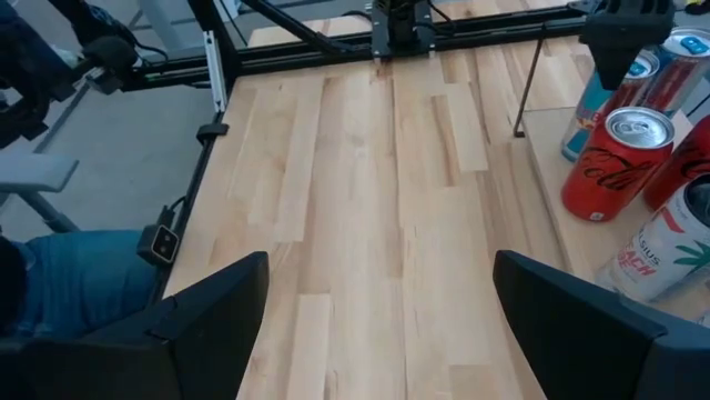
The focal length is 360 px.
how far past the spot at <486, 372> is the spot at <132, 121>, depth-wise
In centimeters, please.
Approximately 172.9 cm
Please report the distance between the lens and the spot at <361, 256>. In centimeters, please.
Approximately 48.5 cm
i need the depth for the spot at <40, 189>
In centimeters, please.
Approximately 79.3 cm
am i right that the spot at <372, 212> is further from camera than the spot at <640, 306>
Yes
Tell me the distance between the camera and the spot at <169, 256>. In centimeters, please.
Approximately 51.7 cm
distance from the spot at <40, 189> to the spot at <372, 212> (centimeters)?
Approximately 77.6 cm
